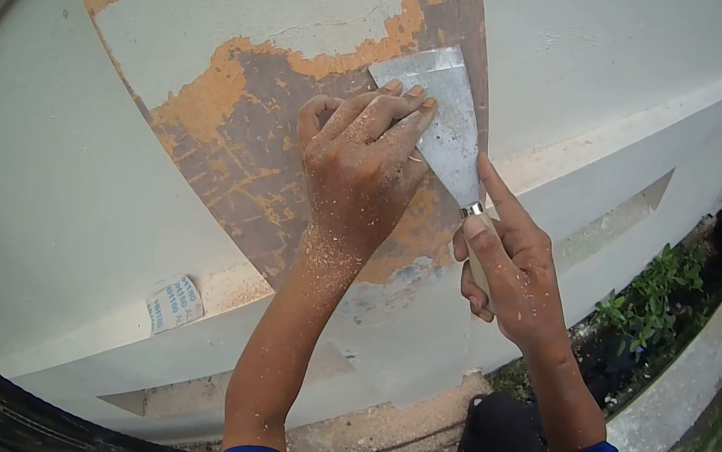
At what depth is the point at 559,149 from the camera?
39.9cm

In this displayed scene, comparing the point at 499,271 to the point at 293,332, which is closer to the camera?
the point at 499,271

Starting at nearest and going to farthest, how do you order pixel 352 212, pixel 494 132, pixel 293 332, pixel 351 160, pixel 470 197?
pixel 351 160 → pixel 352 212 → pixel 470 197 → pixel 293 332 → pixel 494 132

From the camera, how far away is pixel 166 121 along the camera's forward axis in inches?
7.76

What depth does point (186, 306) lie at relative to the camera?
0.383 meters

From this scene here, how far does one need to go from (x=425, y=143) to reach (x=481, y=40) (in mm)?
104

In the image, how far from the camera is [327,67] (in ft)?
0.682

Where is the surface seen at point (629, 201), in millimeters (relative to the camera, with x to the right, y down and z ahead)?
(980, -83, 874)

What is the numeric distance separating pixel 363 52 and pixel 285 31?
0.058 meters

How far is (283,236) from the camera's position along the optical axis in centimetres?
31.1

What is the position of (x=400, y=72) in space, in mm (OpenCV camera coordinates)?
(28, -111, 215)

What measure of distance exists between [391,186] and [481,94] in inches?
5.57

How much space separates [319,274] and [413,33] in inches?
7.60

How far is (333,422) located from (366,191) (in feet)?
4.130

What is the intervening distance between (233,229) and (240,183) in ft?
0.173

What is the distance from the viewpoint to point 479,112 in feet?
0.872

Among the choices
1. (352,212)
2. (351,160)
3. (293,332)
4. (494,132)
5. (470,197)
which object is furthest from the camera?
(494,132)

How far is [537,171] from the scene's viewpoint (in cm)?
38.6

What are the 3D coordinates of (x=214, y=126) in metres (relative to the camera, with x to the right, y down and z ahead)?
(-0.109, -0.073, 0.214)

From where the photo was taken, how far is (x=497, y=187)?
0.209 metres

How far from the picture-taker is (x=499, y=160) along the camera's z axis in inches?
15.84

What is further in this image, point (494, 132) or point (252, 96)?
point (494, 132)

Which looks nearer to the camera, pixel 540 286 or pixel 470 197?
pixel 540 286
